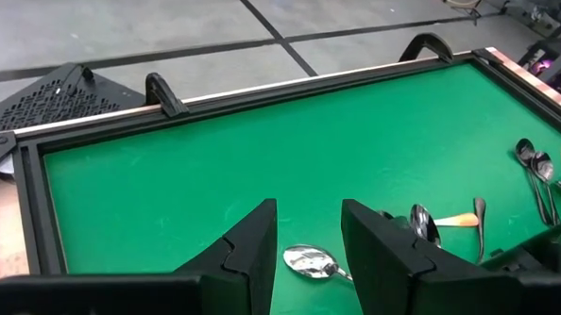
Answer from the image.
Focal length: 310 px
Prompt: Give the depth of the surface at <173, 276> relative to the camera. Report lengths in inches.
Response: 1.4 in

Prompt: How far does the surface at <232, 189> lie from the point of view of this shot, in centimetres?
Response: 34.4 cm

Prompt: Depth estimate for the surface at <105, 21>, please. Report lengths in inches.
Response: 72.3 in

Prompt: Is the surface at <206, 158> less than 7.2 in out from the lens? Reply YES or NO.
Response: NO

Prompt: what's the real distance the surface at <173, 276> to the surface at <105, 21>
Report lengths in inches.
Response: 88.3 in

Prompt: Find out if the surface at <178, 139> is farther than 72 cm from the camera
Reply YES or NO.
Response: NO

